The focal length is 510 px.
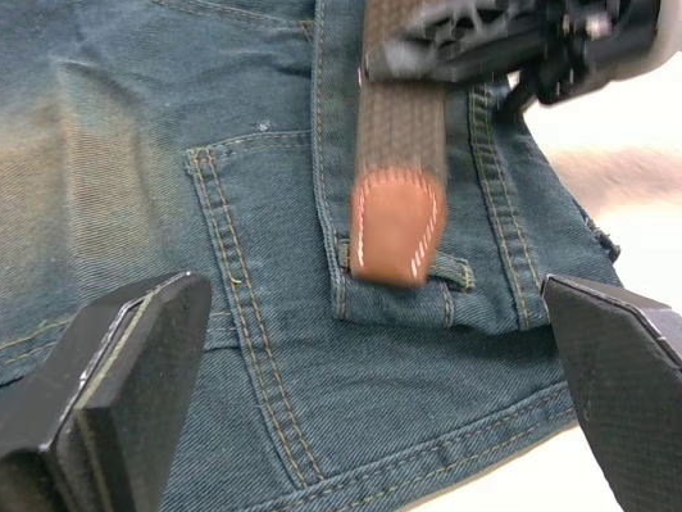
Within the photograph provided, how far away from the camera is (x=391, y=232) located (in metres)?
0.192

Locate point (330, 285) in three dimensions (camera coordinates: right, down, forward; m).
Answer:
(-0.004, 0.012, 0.205)

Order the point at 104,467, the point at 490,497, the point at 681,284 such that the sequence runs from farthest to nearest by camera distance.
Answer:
1. the point at 681,284
2. the point at 490,497
3. the point at 104,467

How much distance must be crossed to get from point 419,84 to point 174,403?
0.171 meters

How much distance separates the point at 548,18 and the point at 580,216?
8.2 cm

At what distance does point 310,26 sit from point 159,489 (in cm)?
25.8

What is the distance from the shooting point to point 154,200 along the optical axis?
0.219 m

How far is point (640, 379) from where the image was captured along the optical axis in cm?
7.1

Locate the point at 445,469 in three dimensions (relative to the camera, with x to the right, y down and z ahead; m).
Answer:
(0.038, 0.077, 0.180)

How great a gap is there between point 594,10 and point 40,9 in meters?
0.268

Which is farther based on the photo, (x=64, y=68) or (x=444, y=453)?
(x=64, y=68)

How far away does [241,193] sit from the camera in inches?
8.78

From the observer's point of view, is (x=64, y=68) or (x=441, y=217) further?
(x=64, y=68)

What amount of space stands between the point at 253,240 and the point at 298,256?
2.0cm

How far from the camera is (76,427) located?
5.7 centimetres

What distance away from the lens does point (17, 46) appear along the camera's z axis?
259 millimetres

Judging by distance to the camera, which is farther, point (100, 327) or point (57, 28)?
point (57, 28)

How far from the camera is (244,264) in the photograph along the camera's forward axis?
0.206 m

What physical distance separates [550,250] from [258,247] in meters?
0.123

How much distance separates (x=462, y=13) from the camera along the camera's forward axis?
198mm

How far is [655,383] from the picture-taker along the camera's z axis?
0.222 feet

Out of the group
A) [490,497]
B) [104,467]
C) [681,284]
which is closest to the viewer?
[104,467]

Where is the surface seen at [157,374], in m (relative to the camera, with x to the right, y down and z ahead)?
(-0.026, 0.017, 0.073)
